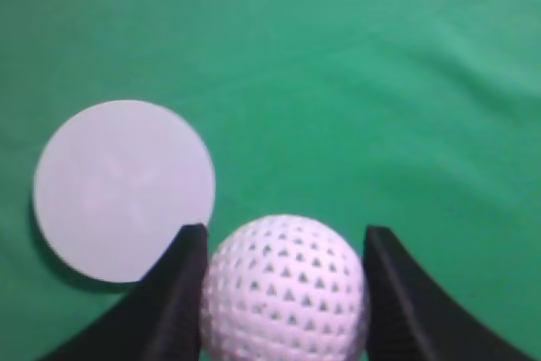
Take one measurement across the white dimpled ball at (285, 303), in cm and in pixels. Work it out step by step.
Real size ≈ 3.4 cm
Edge pixels: (202, 303), (365, 303)
Size in pixels = 365 − 202 = 163 px
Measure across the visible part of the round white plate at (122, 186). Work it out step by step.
Real size ≈ 12.0 cm
Edge pixels: (48, 245), (191, 127)
Size in pixels = √((191 − 48)² + (245 − 127)²) = 185 px
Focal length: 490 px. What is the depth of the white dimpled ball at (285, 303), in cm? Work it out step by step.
Depth = focal length × real size ÷ size in pixels = 490 × 3.4 ÷ 163 = 10.2 cm
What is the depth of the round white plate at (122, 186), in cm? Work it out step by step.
Depth = focal length × real size ÷ size in pixels = 490 × 12.0 ÷ 185 = 31.8 cm
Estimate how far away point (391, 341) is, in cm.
9.0
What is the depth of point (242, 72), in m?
0.32
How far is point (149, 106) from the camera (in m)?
0.33
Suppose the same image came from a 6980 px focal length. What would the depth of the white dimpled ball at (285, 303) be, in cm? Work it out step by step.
Depth = focal length × real size ÷ size in pixels = 6980 × 3.4 ÷ 163 = 145.6 cm
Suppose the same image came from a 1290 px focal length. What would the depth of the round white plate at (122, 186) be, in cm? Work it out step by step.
Depth = focal length × real size ÷ size in pixels = 1290 × 12.0 ÷ 185 = 83.7 cm
